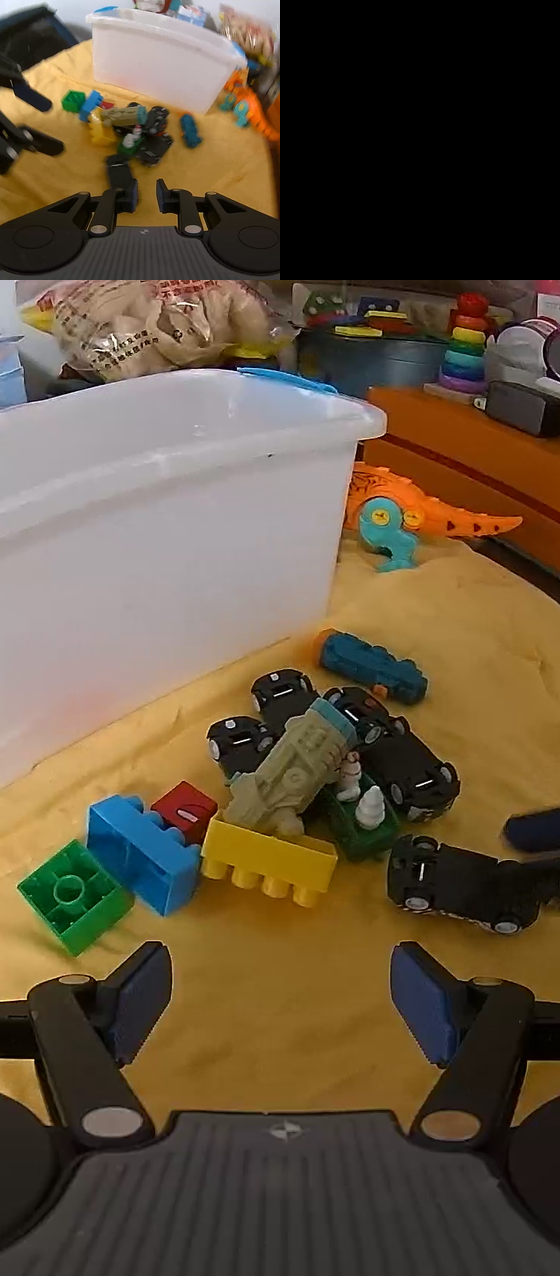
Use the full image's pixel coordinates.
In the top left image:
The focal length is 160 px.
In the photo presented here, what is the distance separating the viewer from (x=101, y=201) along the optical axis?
0.079 metres

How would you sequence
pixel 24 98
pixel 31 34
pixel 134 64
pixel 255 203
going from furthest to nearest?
pixel 31 34 > pixel 134 64 > pixel 255 203 > pixel 24 98

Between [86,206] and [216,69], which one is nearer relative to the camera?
[86,206]

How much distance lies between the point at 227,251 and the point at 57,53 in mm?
876

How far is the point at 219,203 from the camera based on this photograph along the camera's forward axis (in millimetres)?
70

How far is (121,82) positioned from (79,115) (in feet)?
0.348

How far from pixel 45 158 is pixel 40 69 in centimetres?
24.7

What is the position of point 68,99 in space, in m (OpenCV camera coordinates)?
(-0.111, -0.063, 0.229)

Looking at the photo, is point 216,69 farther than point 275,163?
No

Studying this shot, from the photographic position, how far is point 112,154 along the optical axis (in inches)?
7.76

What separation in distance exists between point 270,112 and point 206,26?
1.483 feet

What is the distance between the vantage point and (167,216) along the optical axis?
0.516ft

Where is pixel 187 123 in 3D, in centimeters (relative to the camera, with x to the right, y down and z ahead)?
(7.1, -2.6, 23.4)

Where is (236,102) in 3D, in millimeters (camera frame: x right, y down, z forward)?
(190, -76, 272)

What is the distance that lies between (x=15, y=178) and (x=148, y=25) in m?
0.255

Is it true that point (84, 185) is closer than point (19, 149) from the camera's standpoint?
No

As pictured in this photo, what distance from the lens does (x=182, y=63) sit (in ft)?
0.692

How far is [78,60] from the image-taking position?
337 millimetres

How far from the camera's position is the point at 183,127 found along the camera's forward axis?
23.6 centimetres

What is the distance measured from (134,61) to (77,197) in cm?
22.1

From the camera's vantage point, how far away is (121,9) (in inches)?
10.65

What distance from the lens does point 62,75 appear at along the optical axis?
0.935ft

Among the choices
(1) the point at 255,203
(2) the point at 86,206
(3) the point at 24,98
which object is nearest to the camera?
(2) the point at 86,206
